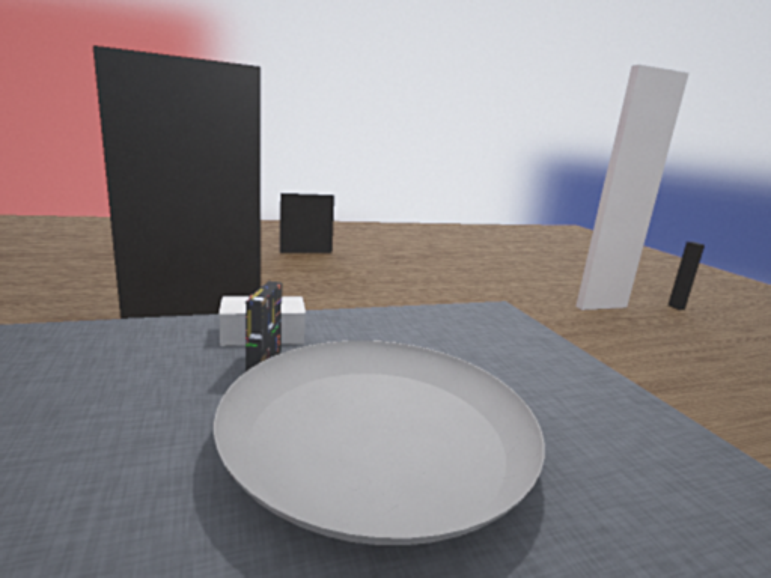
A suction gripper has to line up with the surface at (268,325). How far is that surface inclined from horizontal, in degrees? Approximately 90 deg.
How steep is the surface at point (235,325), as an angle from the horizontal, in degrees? Approximately 90 deg.
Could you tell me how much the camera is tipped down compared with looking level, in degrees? Approximately 19 deg.
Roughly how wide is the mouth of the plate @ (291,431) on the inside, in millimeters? Approximately 275mm.
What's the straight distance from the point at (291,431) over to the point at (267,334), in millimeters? Approximately 128mm.
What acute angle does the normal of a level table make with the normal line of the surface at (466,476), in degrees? Approximately 0 deg.
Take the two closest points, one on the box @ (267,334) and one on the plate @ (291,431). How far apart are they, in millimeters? Approximately 18mm.
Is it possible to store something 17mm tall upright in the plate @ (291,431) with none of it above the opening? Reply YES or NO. YES.
